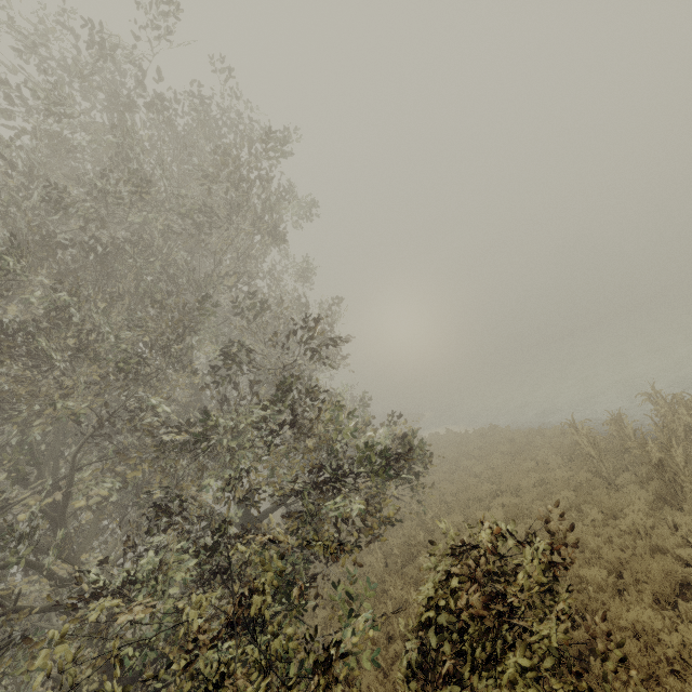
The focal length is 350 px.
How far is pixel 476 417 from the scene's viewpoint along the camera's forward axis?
101 ft

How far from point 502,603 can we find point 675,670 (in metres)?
3.73

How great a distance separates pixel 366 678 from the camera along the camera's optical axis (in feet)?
22.9

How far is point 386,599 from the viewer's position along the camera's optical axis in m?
9.07

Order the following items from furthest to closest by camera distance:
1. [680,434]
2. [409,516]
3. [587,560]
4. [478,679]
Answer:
[409,516], [680,434], [587,560], [478,679]

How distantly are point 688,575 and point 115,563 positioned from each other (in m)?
11.3

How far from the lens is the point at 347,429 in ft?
19.5

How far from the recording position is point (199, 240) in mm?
8750

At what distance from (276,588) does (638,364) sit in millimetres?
30436

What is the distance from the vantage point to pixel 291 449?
6582 mm

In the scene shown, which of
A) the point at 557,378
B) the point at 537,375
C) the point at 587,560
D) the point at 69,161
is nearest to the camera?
the point at 587,560

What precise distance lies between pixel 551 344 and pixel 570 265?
707 inches

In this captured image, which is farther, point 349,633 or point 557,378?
point 557,378

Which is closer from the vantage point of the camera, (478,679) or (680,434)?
(478,679)

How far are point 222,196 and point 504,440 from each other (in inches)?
705

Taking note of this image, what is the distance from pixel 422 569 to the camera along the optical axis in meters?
5.38

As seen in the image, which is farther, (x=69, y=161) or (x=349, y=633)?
(x=69, y=161)

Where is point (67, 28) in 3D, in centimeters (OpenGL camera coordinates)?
(-638, 728, -793)

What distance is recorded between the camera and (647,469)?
31.0ft
